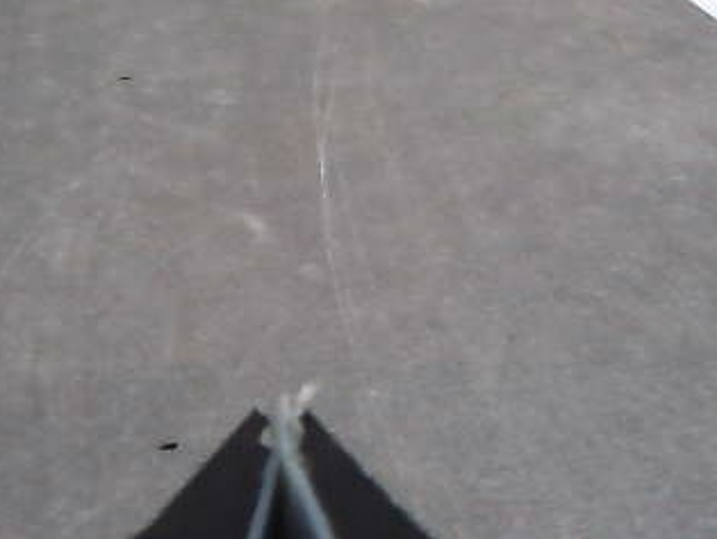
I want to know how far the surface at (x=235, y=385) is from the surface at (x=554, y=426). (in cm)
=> ~9.8 cm
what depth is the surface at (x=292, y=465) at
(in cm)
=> 11.2 cm.
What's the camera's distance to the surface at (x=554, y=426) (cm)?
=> About 32.1 cm.
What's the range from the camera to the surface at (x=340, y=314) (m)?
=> Approximately 0.350 m.
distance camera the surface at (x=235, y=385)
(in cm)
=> I'd estimate 31.3 cm.
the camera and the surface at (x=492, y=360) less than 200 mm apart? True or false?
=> False
